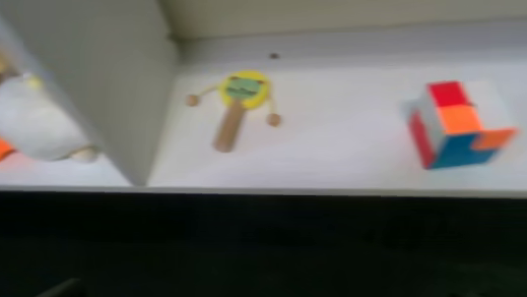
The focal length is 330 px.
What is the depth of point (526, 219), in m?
0.335
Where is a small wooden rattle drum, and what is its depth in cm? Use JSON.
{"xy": [245, 87], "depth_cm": 33.7}
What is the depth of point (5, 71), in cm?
39.7
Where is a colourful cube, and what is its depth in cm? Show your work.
Position in the image: (461, 126)
Endpoints: (457, 81), (467, 164)
Apparent size = sqrt((467 - 457)^2 + (164 - 81)^2) = 84 px
Physical size ≈ 6.6 cm
Distance from the camera = focal length * physical size / apparent size = 330 * 6.6 / 84 = 25.9 cm
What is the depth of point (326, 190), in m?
0.283
